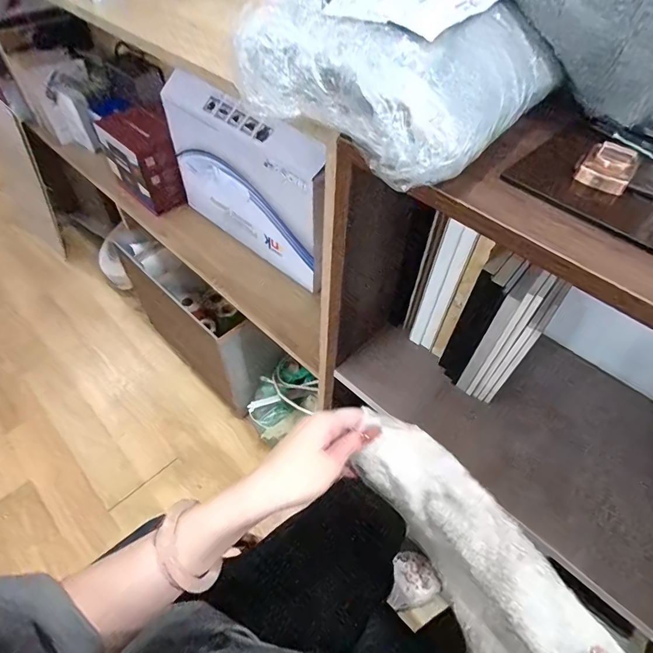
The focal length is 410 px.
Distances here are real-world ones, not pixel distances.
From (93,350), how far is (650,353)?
1586 mm

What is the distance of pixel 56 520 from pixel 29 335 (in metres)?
0.642

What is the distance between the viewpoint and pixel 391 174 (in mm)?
303

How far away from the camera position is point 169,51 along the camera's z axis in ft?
2.506

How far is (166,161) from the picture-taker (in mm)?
941

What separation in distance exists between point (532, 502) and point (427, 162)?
480 mm

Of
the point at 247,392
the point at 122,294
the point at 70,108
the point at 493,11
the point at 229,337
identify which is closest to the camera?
the point at 493,11

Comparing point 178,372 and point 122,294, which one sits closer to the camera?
point 178,372

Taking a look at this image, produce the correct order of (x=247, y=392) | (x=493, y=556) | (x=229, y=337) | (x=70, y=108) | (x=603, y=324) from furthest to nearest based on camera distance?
(x=70, y=108) → (x=247, y=392) → (x=229, y=337) → (x=603, y=324) → (x=493, y=556)

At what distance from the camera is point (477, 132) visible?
0.294 meters

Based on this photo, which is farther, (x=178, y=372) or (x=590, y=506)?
(x=178, y=372)

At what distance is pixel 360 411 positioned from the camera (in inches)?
14.65

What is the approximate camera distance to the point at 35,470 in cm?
115.4

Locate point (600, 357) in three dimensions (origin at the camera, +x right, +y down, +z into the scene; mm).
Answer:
(447, 50, 669)

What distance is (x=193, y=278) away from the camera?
1050 mm

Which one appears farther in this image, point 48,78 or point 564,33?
point 48,78

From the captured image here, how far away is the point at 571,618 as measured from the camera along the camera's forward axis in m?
0.242

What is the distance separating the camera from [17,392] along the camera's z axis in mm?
1393

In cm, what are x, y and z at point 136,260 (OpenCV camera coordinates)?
(-47.5, -16.4, 102.4)

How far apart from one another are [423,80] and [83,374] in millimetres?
1533

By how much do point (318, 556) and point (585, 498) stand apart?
362 millimetres

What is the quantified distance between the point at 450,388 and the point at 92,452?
42.35 inches

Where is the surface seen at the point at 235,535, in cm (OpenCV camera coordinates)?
(-6.9, 16.0, 31.4)
